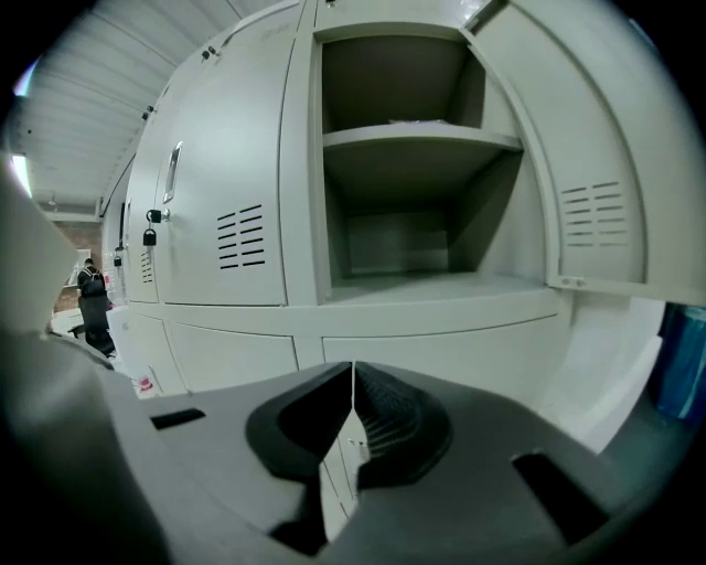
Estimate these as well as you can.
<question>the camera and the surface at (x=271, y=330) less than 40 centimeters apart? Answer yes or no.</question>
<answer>Yes</answer>
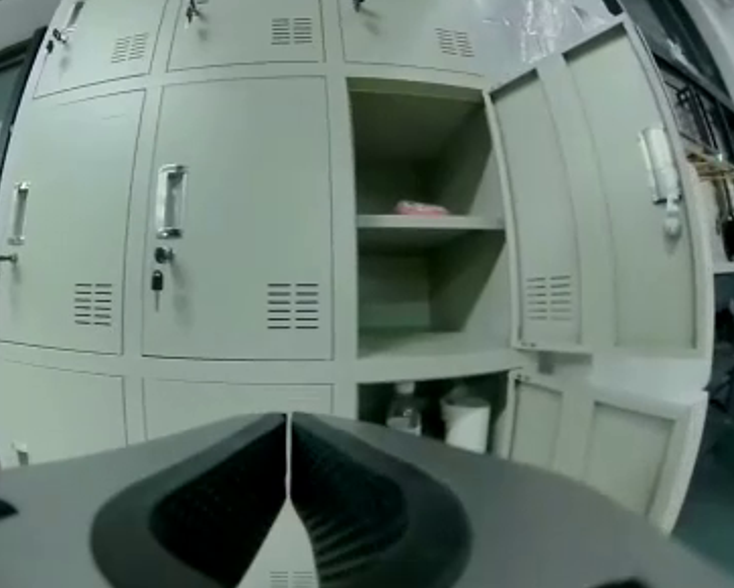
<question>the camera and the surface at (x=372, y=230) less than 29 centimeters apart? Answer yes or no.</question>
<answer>No</answer>
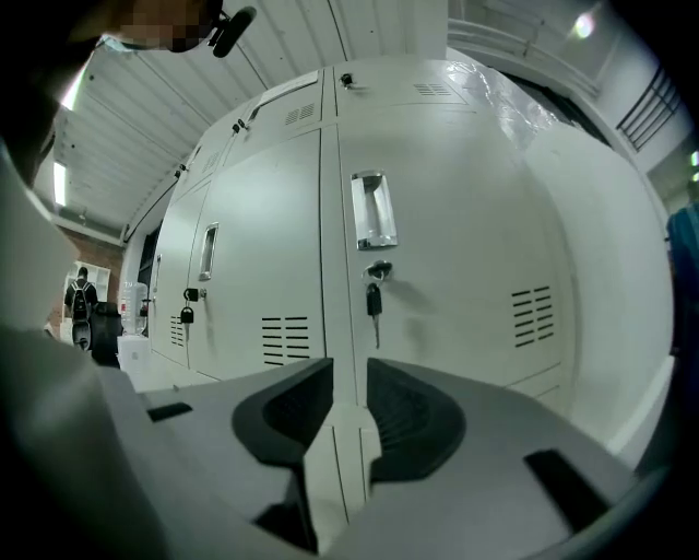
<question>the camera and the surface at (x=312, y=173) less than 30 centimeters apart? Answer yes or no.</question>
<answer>Yes</answer>
